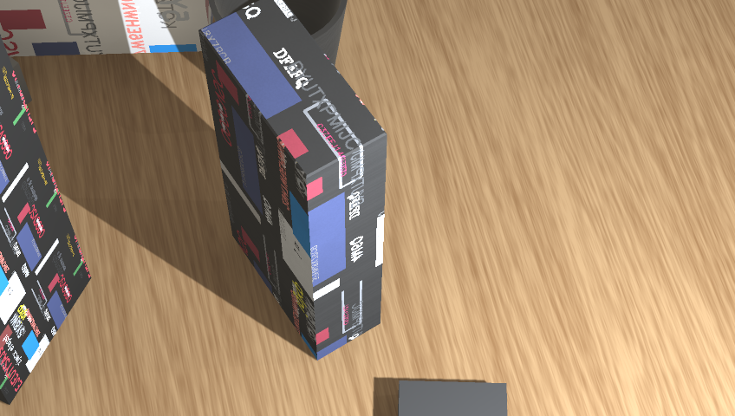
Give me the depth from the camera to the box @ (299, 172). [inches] 21.4
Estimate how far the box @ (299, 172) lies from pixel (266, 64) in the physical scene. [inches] 2.0
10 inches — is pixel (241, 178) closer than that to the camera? No.
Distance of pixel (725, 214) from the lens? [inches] 29.2
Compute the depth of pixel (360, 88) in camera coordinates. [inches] 30.7
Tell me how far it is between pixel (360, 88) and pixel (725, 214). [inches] 8.4
